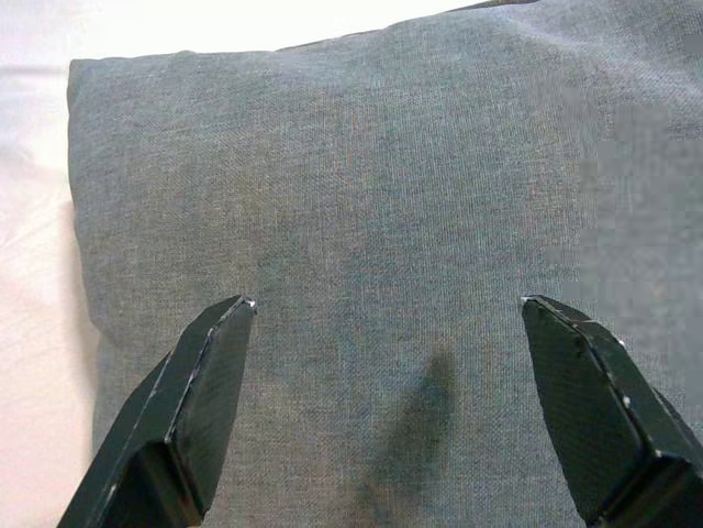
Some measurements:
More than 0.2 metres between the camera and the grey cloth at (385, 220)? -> No.
